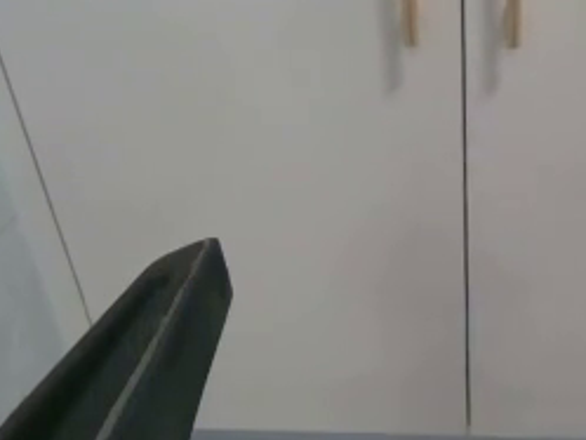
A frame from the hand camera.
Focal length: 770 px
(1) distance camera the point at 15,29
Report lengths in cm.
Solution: 69 cm
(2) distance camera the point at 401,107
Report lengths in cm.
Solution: 66 cm
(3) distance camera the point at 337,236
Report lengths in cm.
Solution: 74 cm
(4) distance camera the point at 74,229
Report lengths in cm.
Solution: 78 cm
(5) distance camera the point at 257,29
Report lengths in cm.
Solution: 65 cm
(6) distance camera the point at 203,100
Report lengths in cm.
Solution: 69 cm
